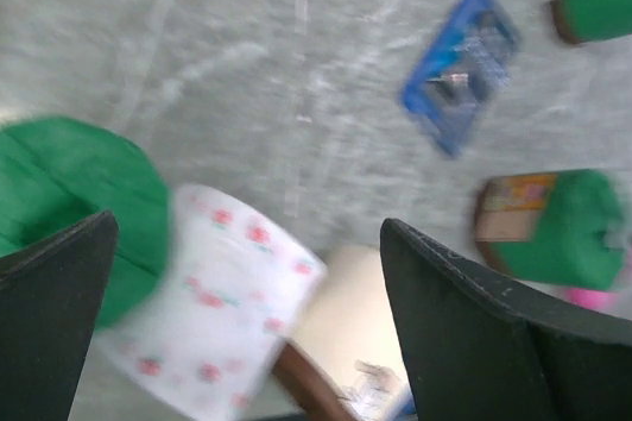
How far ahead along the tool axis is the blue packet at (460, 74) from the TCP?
306 mm.
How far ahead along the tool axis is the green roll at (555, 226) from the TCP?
146 mm.
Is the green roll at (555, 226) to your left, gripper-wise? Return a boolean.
False
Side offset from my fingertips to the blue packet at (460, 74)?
206 mm right.
